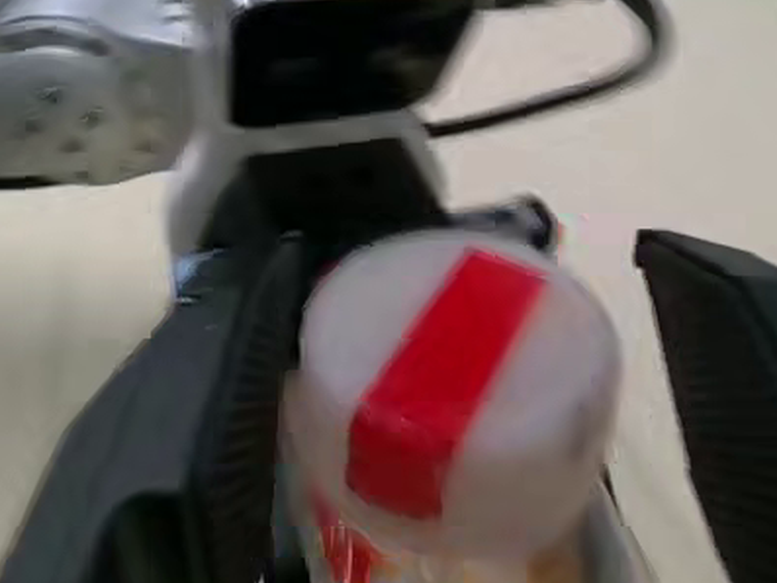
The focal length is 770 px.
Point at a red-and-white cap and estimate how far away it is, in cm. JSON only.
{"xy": [451, 398], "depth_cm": 8.8}
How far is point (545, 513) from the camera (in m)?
0.092
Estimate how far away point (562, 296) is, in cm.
10.0
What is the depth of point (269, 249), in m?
0.097
